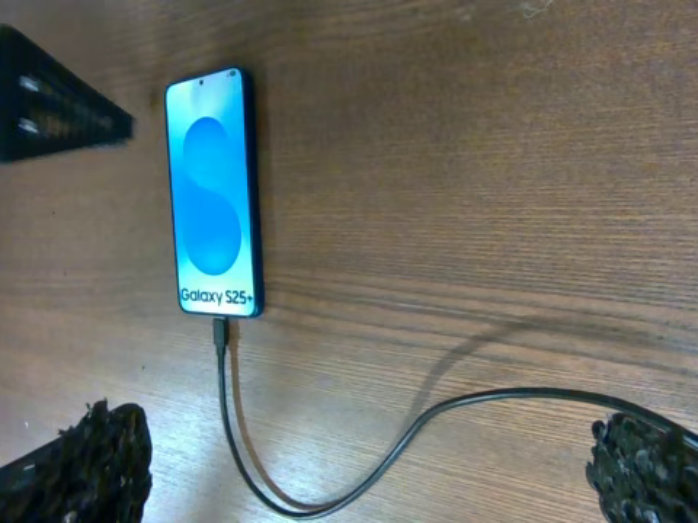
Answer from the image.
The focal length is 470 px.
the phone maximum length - 15.6 cm
